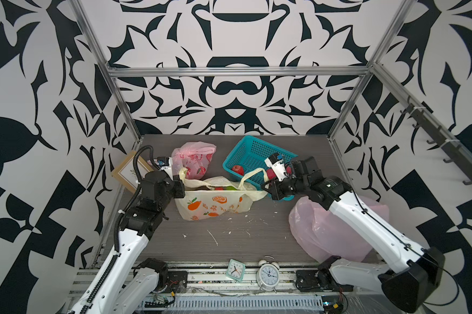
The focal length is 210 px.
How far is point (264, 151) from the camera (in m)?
1.084
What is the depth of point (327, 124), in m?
1.211
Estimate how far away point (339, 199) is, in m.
0.501
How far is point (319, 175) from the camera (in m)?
0.580
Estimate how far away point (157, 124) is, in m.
1.199
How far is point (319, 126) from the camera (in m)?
1.212
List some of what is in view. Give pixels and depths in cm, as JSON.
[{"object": "smooth red apple with stem", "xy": [236, 168], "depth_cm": 100.9}]
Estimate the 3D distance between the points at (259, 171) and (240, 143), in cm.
36.7
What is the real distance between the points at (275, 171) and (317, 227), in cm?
22.9
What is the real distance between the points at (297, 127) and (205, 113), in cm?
55.5
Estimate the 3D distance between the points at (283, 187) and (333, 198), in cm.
16.9
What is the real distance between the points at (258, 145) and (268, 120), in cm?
20.3
